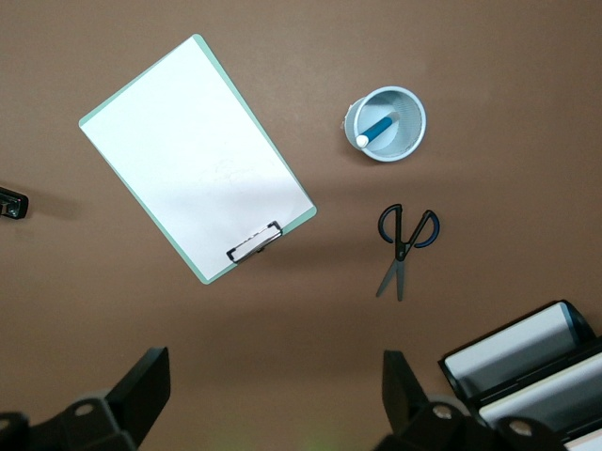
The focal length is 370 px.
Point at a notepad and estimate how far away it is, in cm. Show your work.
Location: (181, 136)
Opposite edges: (137, 78), (255, 235)
Span in the image = sqrt((255 - 137)^2 + (235 - 78)^2) = 196 px
Physical span: about 28.4 cm
Depth = focal length * physical span / span in the image = 370 * 28.4 / 196 = 53.6 cm
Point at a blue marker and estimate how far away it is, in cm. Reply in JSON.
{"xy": [383, 124], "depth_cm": 48.2}
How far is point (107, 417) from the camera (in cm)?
10.3
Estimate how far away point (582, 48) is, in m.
0.523
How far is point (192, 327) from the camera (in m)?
0.613
